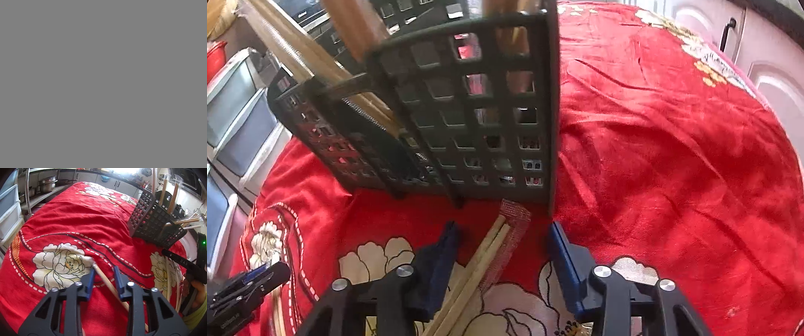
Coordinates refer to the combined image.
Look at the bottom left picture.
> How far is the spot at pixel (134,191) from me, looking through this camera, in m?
approximately 1.198 m
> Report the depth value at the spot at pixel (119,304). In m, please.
approximately 0.091 m
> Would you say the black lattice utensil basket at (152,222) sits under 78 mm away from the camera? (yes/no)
no
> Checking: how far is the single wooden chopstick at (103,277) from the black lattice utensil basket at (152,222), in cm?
approximately 16.1 cm
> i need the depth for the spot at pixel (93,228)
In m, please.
approximately 0.166 m
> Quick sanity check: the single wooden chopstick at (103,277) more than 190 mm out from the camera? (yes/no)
no
